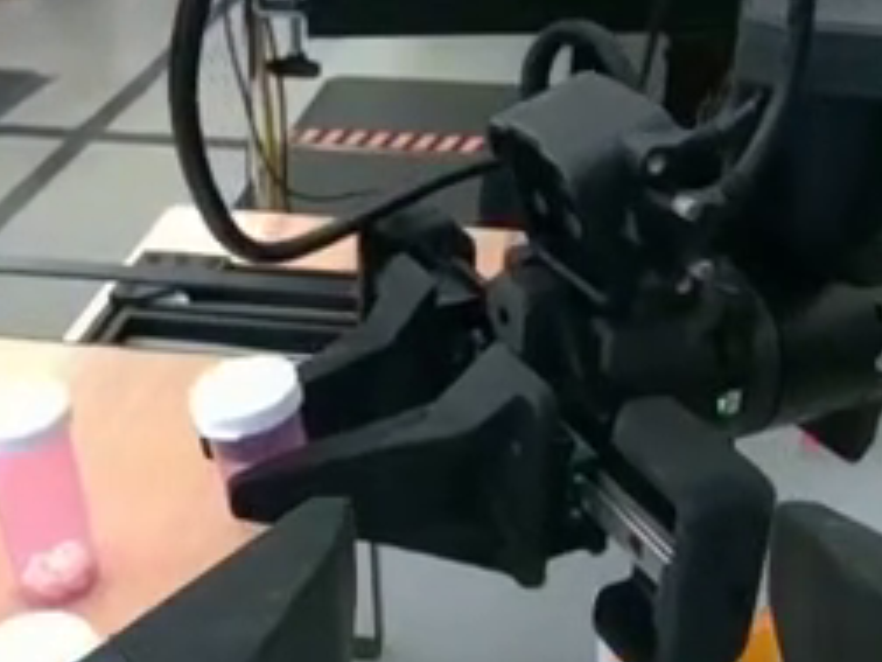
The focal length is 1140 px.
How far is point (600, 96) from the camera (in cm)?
29.2
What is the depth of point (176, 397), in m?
0.399
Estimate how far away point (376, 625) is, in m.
0.503
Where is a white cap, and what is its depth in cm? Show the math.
Pixel: (250, 390)
Edge pixels: (190, 406), (297, 390)
Size in the image = sqrt((297 - 190)^2 + (406 - 390)^2) = 108 px
Actual size: about 2.7 cm
Depth = focal length * actual size / size in the image = 1140 * 2.7 / 108 = 28.5 cm
